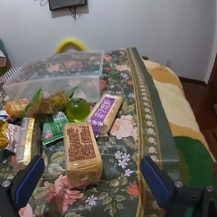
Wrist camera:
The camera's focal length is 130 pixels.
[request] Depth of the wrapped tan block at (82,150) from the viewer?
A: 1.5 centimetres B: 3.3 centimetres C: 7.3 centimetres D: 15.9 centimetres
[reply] D
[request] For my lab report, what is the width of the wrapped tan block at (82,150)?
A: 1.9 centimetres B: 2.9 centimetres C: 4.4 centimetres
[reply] C
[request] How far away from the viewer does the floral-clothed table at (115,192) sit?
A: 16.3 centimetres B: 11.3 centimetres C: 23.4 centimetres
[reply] A
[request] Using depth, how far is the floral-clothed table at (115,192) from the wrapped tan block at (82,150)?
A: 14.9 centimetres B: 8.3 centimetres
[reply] B
